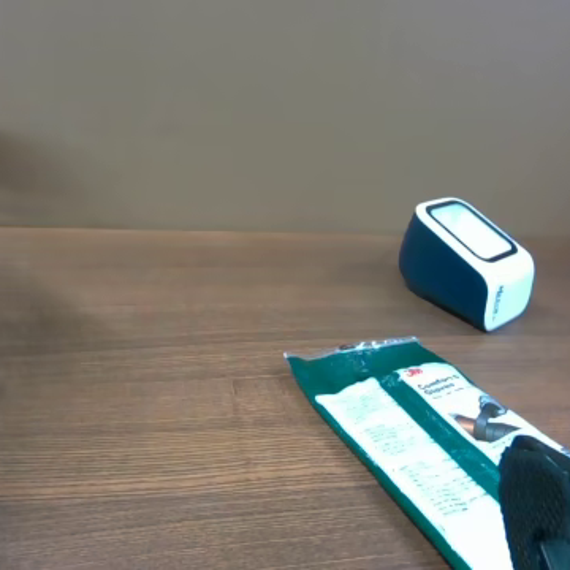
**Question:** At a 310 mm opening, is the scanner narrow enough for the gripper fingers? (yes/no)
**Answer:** Yes

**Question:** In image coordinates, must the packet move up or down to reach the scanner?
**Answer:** up

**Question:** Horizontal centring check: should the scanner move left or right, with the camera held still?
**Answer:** left

